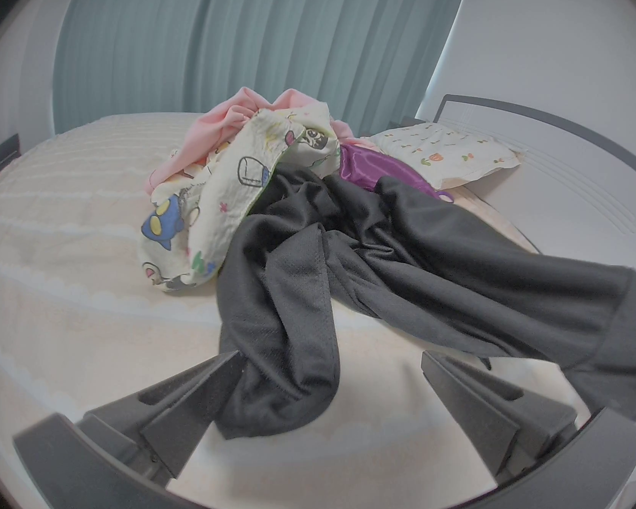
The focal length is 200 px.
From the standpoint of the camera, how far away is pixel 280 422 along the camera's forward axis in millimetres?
76

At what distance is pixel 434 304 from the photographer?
0.428ft

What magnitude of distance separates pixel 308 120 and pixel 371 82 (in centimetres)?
139.7

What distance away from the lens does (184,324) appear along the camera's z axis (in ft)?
0.36

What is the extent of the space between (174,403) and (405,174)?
0.28m

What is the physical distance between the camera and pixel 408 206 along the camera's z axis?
0.544 feet

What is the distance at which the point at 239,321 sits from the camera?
10.7cm

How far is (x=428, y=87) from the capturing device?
102.3cm

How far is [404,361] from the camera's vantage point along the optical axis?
0.12 metres

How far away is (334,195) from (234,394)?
174mm

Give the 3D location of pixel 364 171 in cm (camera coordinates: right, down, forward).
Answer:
(5.9, -10.6, 23.7)

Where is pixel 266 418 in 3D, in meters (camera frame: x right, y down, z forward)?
(-0.025, 0.077, 0.075)

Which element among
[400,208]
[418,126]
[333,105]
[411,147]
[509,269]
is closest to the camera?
[509,269]

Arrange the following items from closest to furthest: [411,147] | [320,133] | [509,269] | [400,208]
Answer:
[509,269], [400,208], [320,133], [411,147]

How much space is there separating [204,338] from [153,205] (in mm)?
171

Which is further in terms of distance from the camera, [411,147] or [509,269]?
[411,147]

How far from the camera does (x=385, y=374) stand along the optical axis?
0.11 meters

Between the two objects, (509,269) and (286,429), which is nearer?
(286,429)

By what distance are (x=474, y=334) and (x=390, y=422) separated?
0.08 m

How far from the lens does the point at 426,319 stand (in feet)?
0.41

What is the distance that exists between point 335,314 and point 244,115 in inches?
9.22

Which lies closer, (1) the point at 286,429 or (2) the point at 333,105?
(1) the point at 286,429

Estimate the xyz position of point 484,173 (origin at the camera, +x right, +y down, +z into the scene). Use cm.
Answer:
(53.8, -26.9, 48.9)
